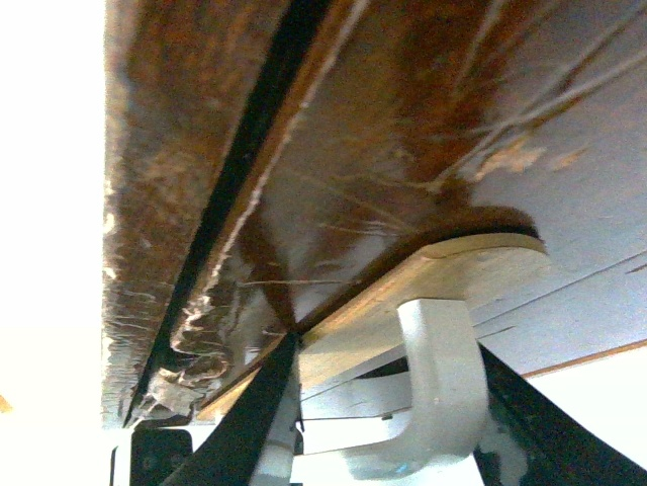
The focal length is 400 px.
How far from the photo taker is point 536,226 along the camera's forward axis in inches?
2.52

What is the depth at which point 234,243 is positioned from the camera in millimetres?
61

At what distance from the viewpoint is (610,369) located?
0.617 ft

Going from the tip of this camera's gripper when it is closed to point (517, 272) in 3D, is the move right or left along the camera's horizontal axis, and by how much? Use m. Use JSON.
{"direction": "right", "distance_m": 0.026}

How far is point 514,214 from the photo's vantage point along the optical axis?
6.0cm

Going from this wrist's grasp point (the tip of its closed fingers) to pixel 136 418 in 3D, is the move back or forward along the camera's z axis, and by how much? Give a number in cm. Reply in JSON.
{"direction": "forward", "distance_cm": 10.3}

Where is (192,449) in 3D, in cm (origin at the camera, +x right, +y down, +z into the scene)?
(-7.4, 11.3, 22.5)

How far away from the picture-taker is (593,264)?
8.4cm

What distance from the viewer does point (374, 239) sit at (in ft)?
0.200

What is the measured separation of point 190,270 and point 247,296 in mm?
12

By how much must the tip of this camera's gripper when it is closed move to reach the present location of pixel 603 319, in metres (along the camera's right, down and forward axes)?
(0.081, 0.000, 0.026)

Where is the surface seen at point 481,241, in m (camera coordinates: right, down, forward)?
(0.024, -0.001, 0.062)

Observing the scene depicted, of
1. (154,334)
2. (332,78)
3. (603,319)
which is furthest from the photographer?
(603,319)

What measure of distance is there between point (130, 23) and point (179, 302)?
0.060 m

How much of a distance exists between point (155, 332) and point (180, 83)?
0.074m

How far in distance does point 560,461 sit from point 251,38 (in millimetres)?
70

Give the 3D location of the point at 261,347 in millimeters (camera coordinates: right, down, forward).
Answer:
(-17, 27, 109)

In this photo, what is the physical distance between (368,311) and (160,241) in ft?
0.133

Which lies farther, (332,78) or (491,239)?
(491,239)

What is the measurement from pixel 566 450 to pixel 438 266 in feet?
0.113

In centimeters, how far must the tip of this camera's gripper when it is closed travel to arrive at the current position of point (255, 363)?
4.0

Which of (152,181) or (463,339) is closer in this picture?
(152,181)

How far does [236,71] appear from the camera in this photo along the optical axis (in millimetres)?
38

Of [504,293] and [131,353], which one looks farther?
[131,353]

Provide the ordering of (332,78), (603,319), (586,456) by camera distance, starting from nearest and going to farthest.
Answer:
(332,78)
(586,456)
(603,319)

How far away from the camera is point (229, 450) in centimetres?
6.4

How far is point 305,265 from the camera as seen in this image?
6.7 centimetres
